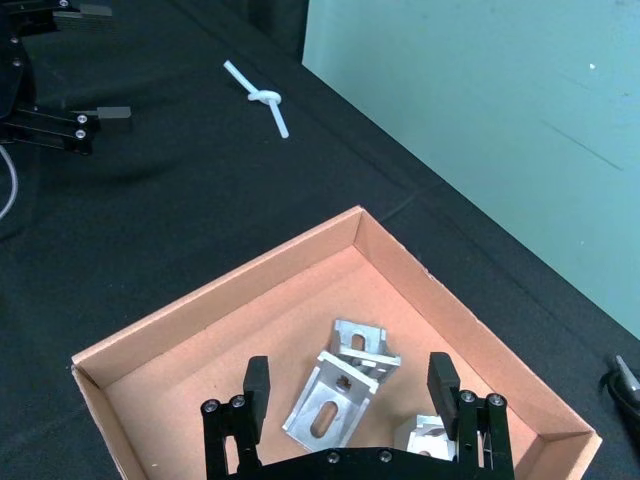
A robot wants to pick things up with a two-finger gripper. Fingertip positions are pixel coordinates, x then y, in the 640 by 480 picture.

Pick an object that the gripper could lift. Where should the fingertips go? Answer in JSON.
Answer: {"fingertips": [[236, 110], [286, 93]]}

